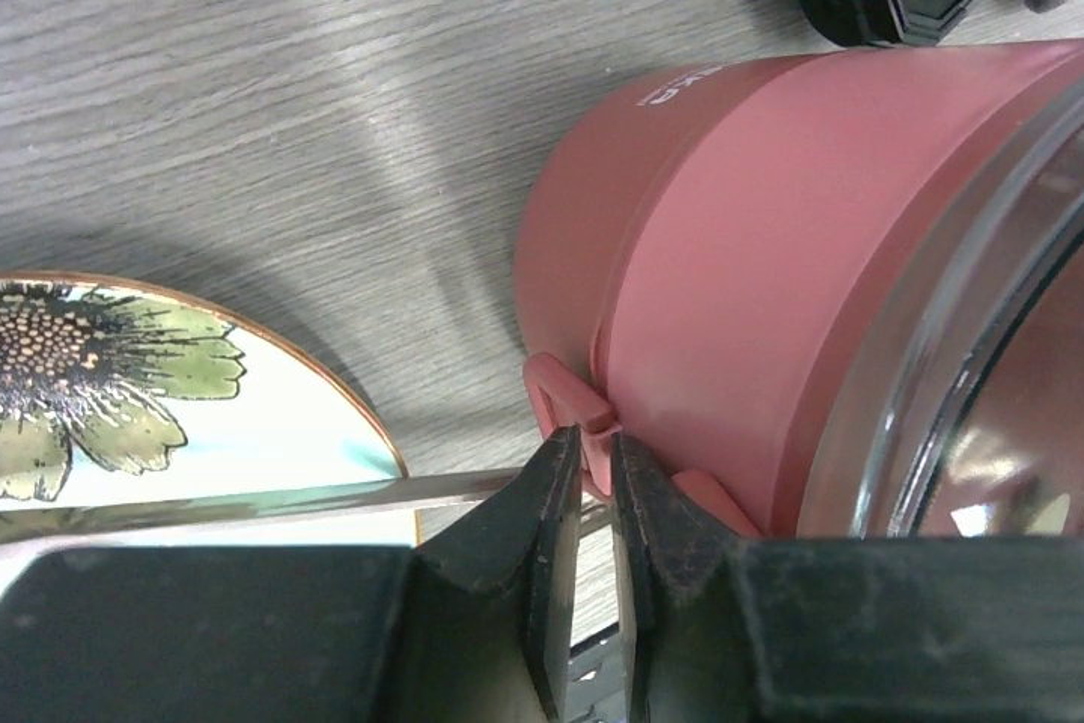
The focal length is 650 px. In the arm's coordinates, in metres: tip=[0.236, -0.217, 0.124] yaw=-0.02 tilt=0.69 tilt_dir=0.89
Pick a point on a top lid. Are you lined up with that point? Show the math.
Top lid: pixel (1041, 407)
Where the gripper would land if lowered vertically: (551, 401)
Error right in the image ~ 0.034 m
Error up in the image ~ 0.032 m
Image right, in the arm's axes = (cos(yaw), sin(yaw)) = (cos(-0.02), sin(-0.02)) = (1.000, -0.020)
Image up, in the arm's axes = (-sin(yaw), cos(yaw)) = (0.020, 1.000)
Move = error right * image right + error up * image up = 0.034 * (1.000, -0.020) + 0.032 * (0.020, 1.000) = (0.035, 0.031) m
New position = tip + move = (0.236, -0.217) + (0.035, 0.031) = (0.271, -0.186) m
Length of the move = sqrt(0.035**2 + 0.031**2) = 0.047 m
Lined up (within 0.02 m)? 0.047 >= 0.02, so no
